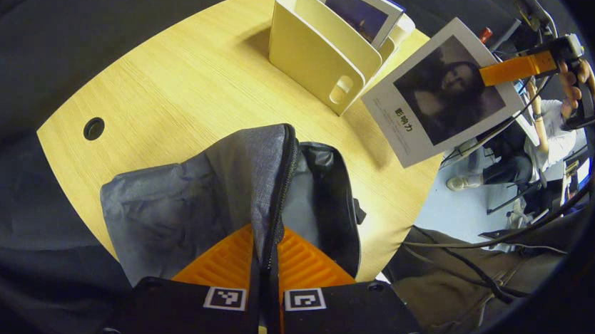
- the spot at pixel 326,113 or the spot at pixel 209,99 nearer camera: The spot at pixel 209,99.
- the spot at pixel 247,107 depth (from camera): 41.5 cm.
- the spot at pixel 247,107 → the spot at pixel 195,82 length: 12.7 cm.
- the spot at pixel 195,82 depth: 39.9 cm.
